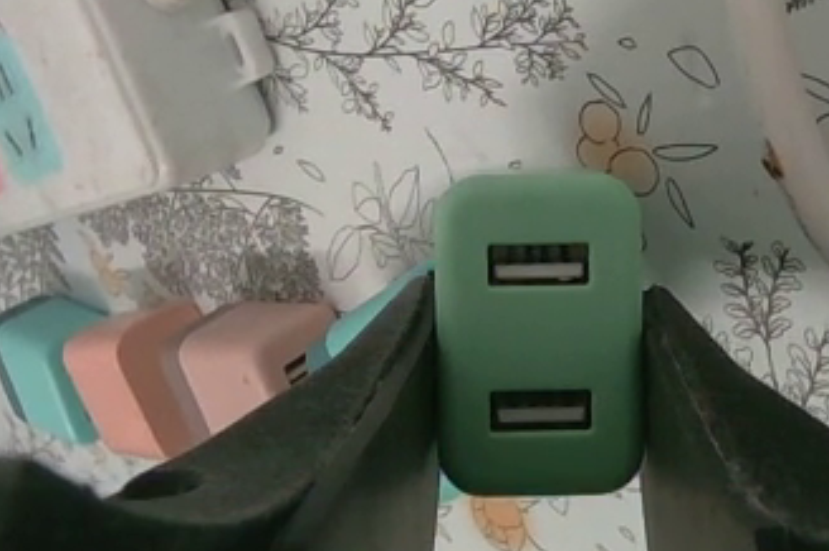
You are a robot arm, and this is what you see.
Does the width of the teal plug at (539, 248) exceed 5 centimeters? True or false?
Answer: False.
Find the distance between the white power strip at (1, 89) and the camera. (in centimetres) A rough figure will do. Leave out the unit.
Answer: 24
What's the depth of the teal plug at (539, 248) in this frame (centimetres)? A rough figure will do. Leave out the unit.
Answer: 12
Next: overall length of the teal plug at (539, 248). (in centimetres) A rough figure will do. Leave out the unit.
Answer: 4
